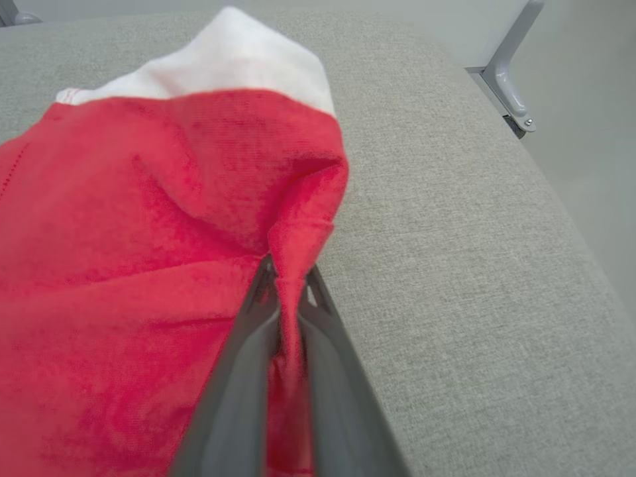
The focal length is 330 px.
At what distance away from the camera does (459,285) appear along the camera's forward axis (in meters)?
0.189

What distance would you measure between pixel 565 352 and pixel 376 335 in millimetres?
104

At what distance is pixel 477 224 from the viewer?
21.2 cm

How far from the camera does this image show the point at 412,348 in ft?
0.547

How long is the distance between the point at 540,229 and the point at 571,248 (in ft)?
0.070

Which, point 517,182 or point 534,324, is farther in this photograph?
point 517,182

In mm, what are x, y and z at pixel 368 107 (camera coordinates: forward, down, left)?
(244, -96, -36)

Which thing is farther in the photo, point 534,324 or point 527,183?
point 527,183

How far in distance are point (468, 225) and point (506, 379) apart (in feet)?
0.285

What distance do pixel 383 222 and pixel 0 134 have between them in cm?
23.8

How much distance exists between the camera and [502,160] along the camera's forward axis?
0.807 ft

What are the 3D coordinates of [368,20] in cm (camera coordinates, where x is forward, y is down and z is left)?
(32.0, -21.1, -4.8)

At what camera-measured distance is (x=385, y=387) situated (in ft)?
0.510

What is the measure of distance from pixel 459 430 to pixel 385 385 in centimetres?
3.8

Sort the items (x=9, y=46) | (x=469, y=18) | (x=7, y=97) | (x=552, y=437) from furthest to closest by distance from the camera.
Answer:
(x=469, y=18) > (x=9, y=46) > (x=7, y=97) > (x=552, y=437)

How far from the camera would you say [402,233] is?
0.647 feet

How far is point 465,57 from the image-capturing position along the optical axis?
778 millimetres

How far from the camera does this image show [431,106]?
0.263 m

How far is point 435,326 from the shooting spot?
17.5 cm

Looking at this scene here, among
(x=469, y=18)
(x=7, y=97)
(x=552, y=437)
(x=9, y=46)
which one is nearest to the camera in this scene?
(x=552, y=437)

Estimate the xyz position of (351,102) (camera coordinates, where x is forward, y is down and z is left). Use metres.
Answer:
(0.244, -0.100, -0.024)

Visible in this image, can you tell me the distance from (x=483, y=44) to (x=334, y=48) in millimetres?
664

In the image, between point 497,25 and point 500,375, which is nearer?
point 500,375
